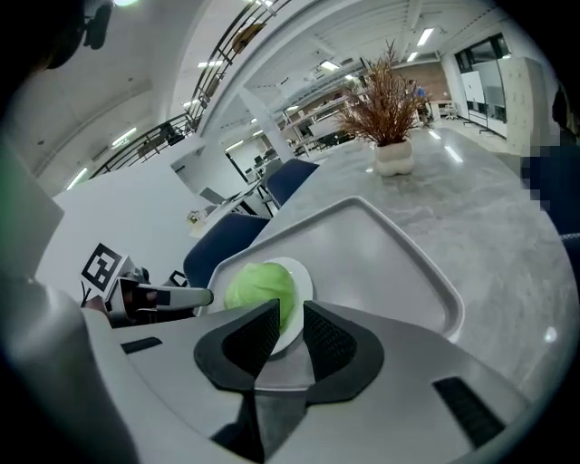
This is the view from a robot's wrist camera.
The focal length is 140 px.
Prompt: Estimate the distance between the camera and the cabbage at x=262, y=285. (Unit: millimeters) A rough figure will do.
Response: 148 mm

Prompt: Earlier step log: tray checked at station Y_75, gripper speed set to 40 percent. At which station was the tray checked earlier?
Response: Station Y_75

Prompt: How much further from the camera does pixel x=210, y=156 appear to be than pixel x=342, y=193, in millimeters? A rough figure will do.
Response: 4112 mm

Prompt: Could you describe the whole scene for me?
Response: A gripper reaches over a table with a marbled grey top, where a grey tray holds a white plate with a round green item that looks like a cabbage. A white pot of dried reddish-brown stems stands beyond the tray, with dark blue chairs alongside. Behind it is a bright, open indoor space with ceiling lights and a railing overhead.

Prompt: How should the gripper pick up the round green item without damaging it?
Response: Close the jaws gently around its sides and lift it slowly, without squeezing hard.

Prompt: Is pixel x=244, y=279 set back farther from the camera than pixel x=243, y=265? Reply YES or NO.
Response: NO

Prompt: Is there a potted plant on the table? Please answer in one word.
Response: Yes

